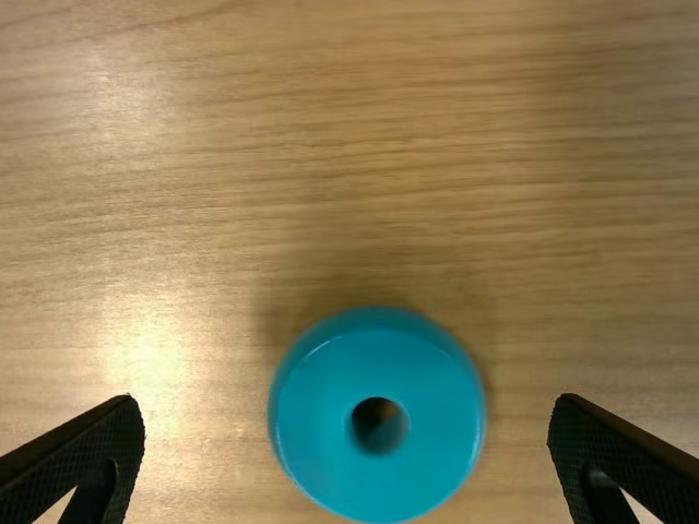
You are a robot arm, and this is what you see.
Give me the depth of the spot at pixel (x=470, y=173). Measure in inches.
about 5.1 inches
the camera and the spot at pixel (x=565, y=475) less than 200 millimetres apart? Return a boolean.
true
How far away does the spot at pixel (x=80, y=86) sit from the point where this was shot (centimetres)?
about 13.0 centimetres
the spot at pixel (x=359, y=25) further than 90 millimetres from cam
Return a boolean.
true
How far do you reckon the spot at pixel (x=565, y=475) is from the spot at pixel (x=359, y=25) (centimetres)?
about 13.0 centimetres
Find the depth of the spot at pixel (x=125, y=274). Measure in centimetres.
about 13.5 centimetres
